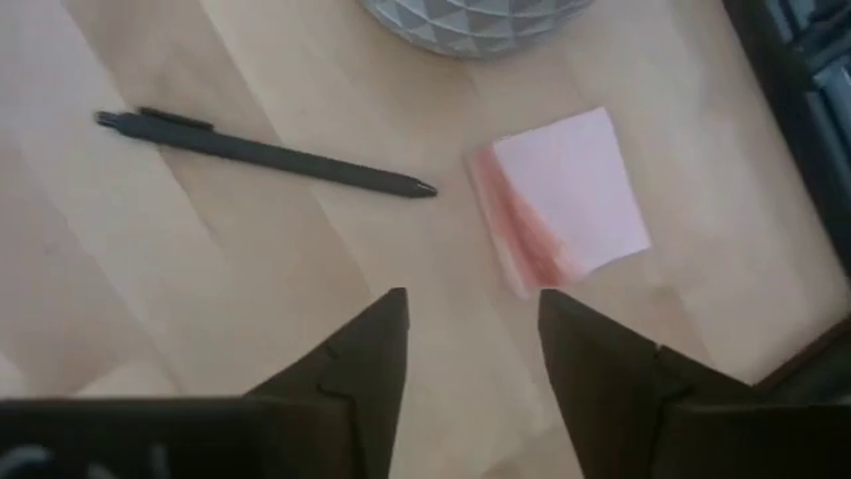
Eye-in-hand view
<question>To spot the pink sticky-note block located at (561,200) near the end of an edge-to-edge sweep of the photo, should the sweep begin at the right or left edge?</question>
<answer>left</answer>
<question>Camera's-eye view: which sideways move, right or left, would risk hitting the pink sticky-note block located at (561,200)?</question>
<answer>right</answer>
